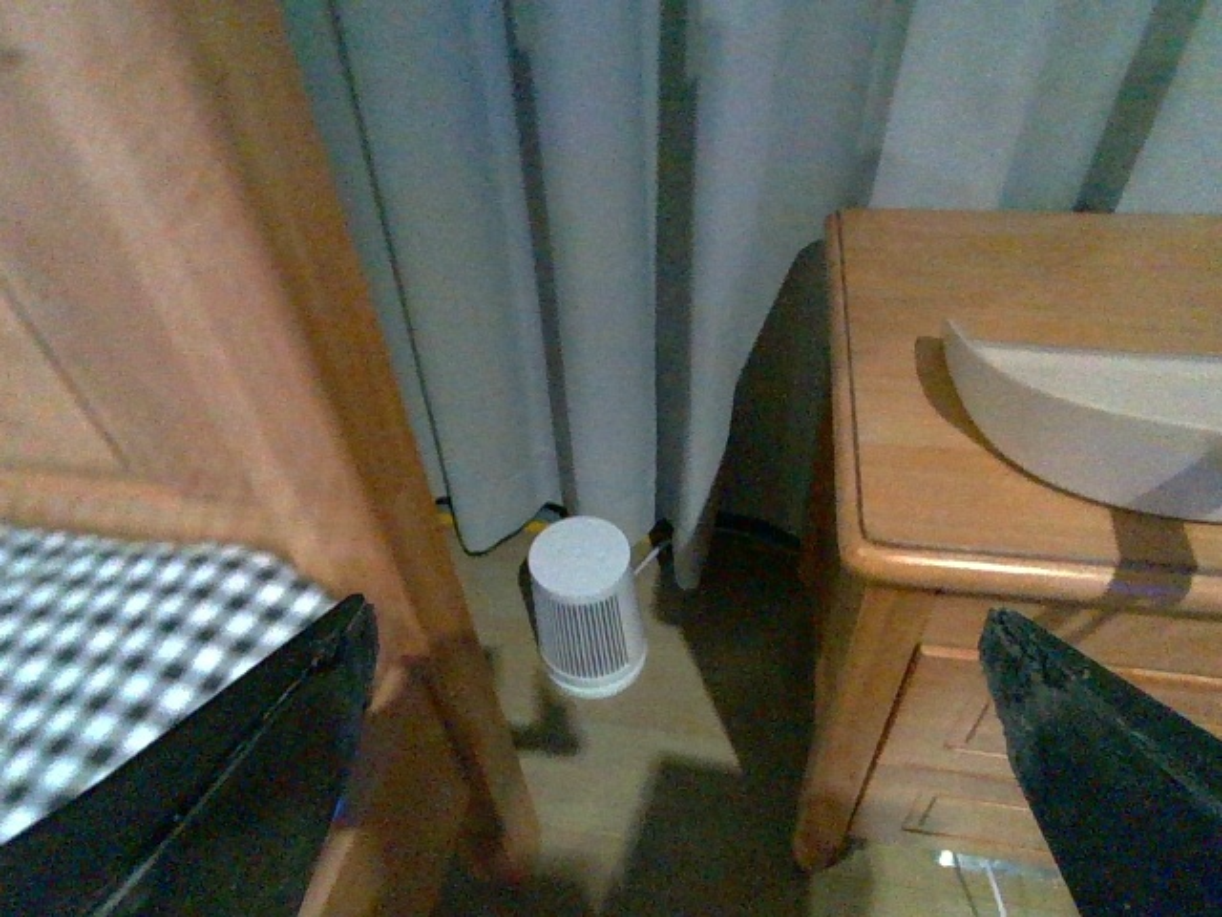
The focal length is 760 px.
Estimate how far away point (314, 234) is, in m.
0.319
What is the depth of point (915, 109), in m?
0.601
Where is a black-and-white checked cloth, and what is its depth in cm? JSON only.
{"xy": [115, 652], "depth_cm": 38.2}
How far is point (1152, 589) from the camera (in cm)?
36.9
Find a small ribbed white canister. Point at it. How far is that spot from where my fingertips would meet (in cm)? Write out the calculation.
Where the fingertips would meet: at (676, 630), depth: about 10.2 cm
Small ribbed white canister: at (587, 602), depth: about 79.2 cm
Ahead = object depth - fingertip depth = 79.2 - 10.2 = 69.0 cm
Right of the fingertips: about -3.2 cm
Down from the fingertips: about 11.7 cm
Total distance = sqrt(ahead^2 + right^2 + down^2) = sqrt(69.0^2 + (-3.2)^2 + 11.7^2) = 70.1 cm
